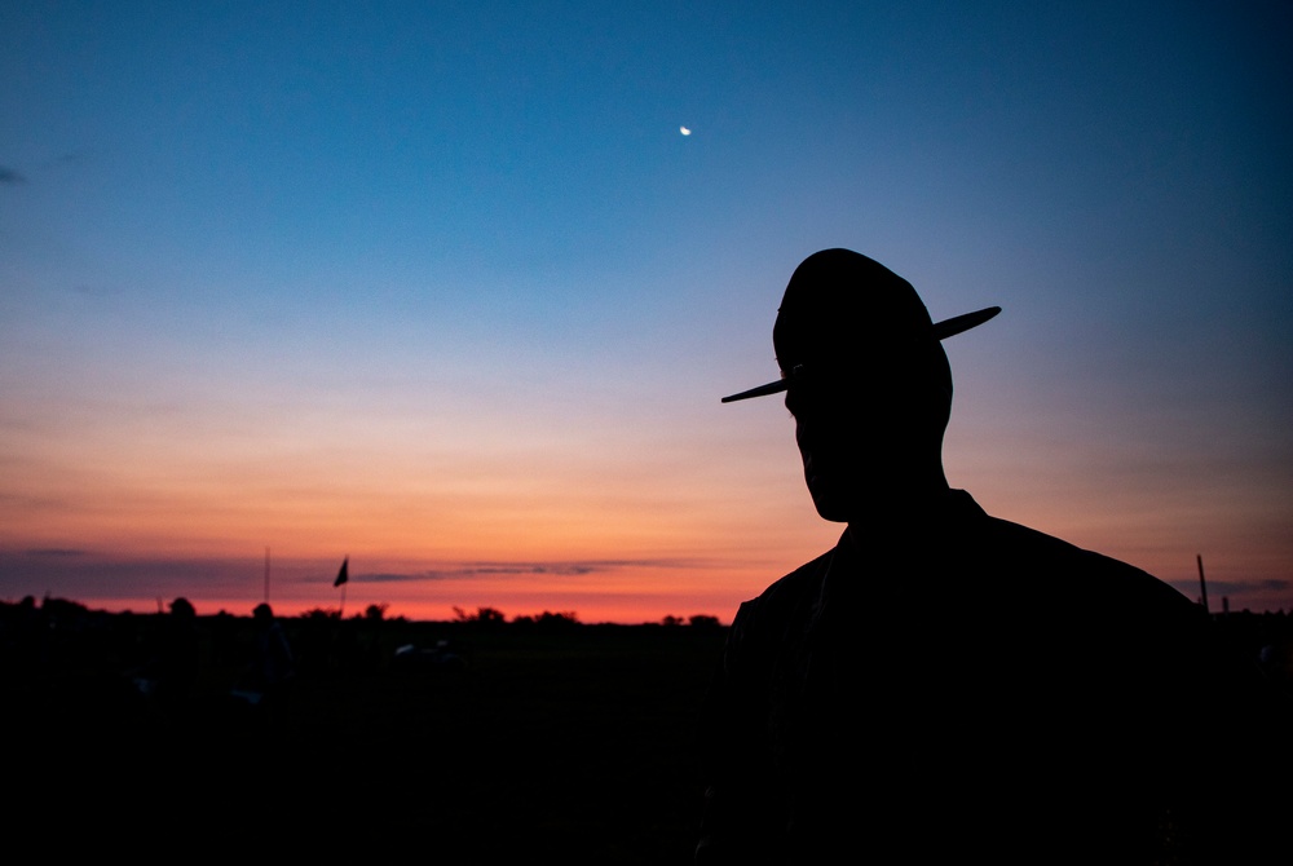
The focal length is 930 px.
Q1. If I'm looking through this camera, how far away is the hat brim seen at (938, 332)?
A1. 111.7cm

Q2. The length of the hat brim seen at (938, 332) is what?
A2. 36.0cm

